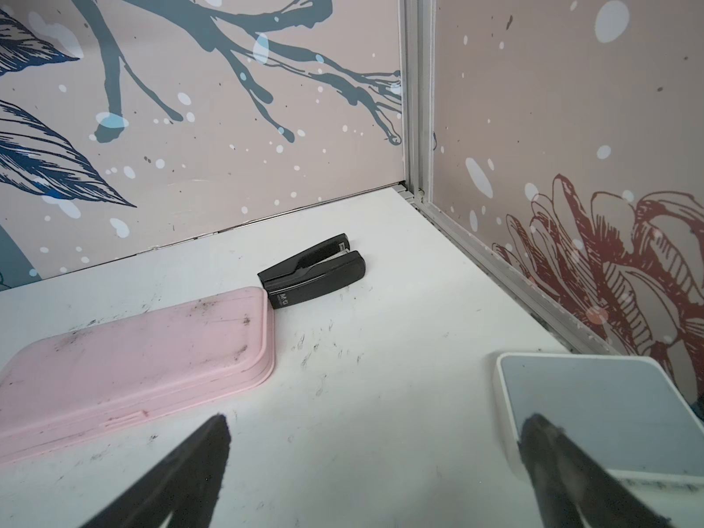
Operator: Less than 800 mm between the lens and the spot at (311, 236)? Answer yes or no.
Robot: Yes.
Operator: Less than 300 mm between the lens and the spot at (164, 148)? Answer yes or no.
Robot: No.
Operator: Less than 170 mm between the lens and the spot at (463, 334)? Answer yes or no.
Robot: No.
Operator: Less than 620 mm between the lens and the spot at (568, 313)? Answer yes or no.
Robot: Yes.
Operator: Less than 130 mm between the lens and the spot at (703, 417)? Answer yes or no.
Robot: No.
